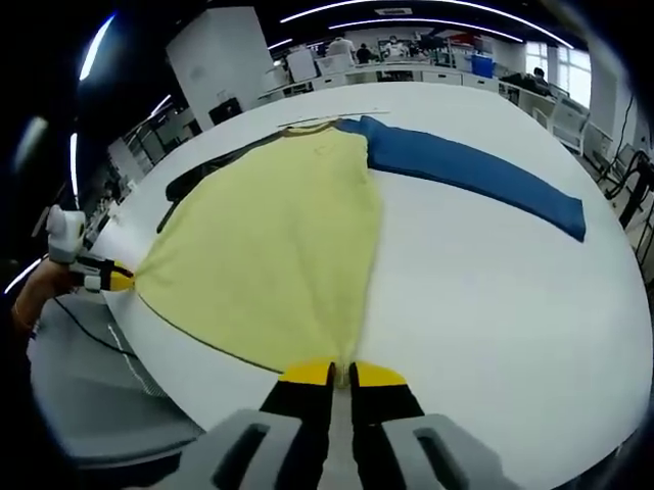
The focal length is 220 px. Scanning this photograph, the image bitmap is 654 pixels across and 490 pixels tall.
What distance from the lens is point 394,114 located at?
1.186 feet

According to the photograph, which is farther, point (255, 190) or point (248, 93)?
point (248, 93)

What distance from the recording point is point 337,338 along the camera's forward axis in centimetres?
12.5

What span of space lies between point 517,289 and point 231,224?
0.946ft

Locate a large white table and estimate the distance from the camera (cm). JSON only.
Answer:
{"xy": [492, 306], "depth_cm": 11.5}

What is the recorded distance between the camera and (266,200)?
9.39 inches

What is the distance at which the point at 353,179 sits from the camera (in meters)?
0.217

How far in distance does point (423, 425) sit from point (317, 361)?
62mm

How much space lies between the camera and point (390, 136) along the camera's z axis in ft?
0.923

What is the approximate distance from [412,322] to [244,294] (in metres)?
0.128

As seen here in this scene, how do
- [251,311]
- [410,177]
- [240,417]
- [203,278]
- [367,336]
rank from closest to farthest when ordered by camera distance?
[240,417] < [367,336] < [251,311] < [203,278] < [410,177]

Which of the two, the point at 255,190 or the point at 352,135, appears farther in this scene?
the point at 352,135

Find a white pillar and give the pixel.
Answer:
(220, 51)

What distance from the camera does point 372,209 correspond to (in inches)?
7.37

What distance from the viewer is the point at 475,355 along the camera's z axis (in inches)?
3.98

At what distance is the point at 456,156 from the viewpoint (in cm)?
22.4

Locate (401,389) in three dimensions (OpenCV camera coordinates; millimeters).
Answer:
(27, 54, 76)

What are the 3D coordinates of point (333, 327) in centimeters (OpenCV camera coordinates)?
(-0.3, 4.1, 13.0)

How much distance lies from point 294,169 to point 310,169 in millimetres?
25
